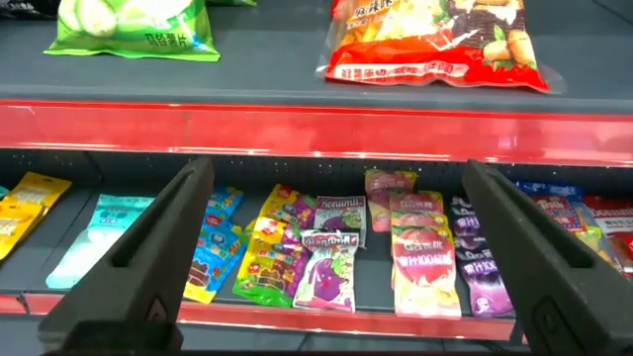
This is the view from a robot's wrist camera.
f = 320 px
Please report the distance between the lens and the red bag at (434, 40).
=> 25.5cm
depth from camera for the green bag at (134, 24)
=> 28.9cm
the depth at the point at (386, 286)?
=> 58.6cm
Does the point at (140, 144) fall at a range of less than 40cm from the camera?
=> Yep
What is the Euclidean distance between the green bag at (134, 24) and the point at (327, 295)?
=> 46.1cm
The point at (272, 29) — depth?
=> 35.8cm
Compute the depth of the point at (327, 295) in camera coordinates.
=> 55.7cm
